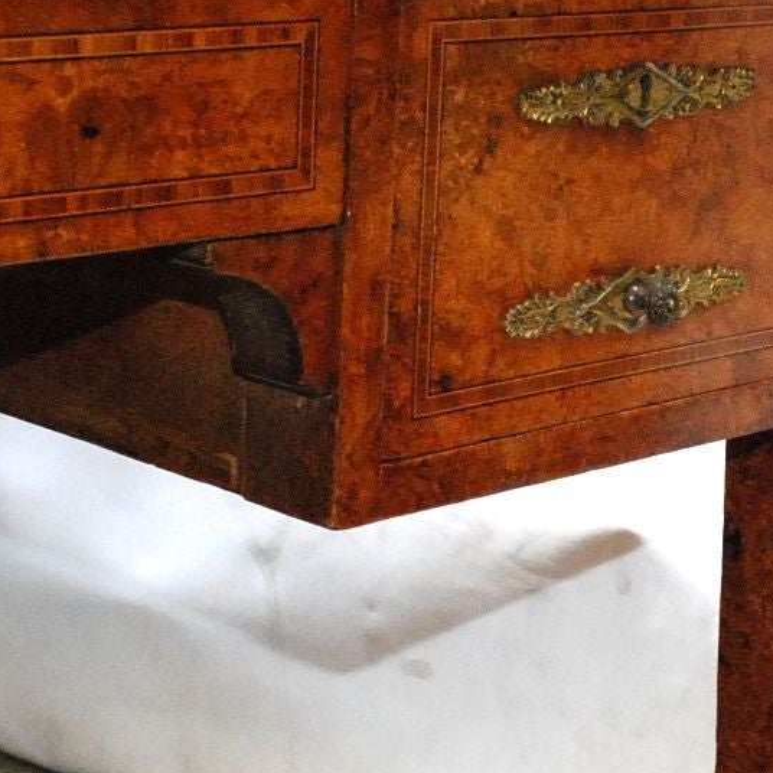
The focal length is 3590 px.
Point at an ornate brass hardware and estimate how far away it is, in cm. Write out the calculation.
Location: (623, 302)
Edge pixels: (504, 323), (743, 280)
Span in the image = sqrt((743 - 504)**2 + (323 - 280)**2) = 243 px
Physical span ~ 12.5 cm
Distance from the camera = focal length * physical span / span in the image = 3590 * 12.5 / 243 = 184.7 cm
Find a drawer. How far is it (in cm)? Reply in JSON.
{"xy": [609, 191], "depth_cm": 182.0}
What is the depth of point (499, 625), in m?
2.478
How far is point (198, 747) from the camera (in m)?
2.702
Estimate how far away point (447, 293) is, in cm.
176.1
